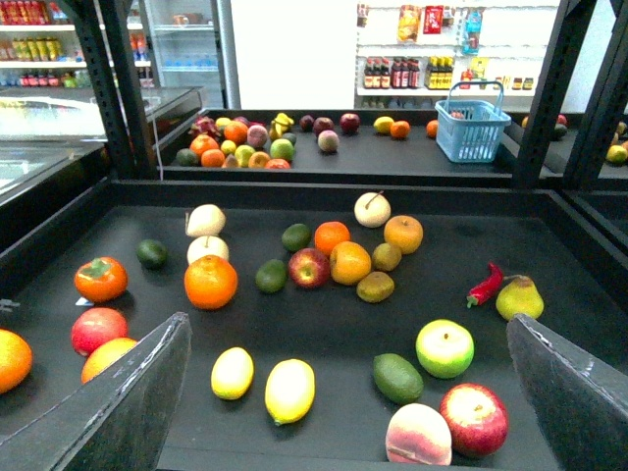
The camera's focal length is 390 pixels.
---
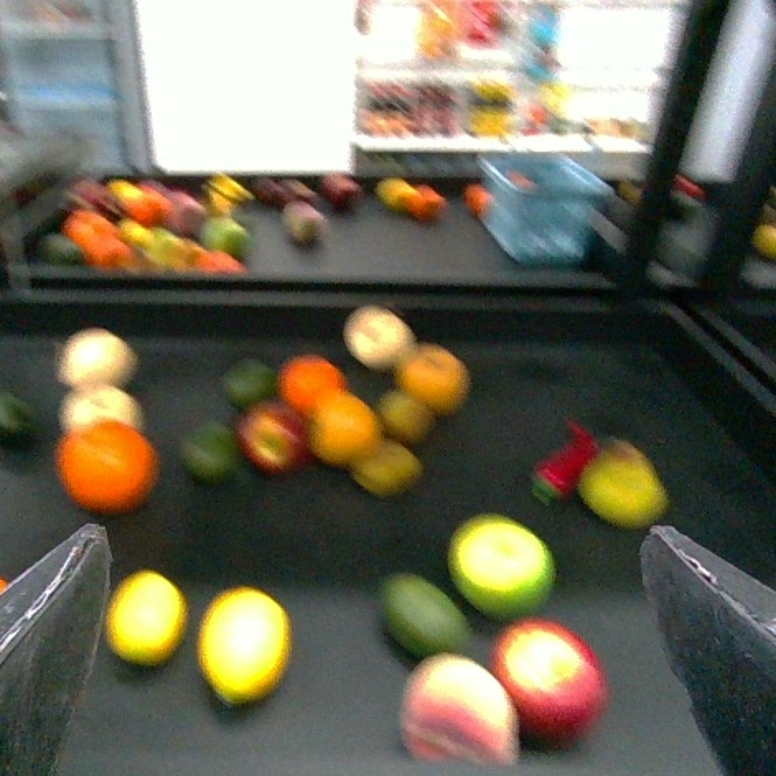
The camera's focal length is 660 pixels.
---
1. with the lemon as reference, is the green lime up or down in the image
Up.
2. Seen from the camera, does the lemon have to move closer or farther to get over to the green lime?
Farther.
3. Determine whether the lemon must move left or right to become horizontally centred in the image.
Right.
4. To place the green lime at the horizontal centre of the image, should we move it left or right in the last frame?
Right.
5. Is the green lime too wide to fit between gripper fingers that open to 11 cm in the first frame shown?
No.
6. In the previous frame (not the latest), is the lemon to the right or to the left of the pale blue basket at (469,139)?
Left.
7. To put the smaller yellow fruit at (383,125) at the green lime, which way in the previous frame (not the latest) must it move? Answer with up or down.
Down.
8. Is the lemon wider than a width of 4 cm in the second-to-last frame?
Yes.
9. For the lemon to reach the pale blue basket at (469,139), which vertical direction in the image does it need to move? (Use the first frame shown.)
Up.
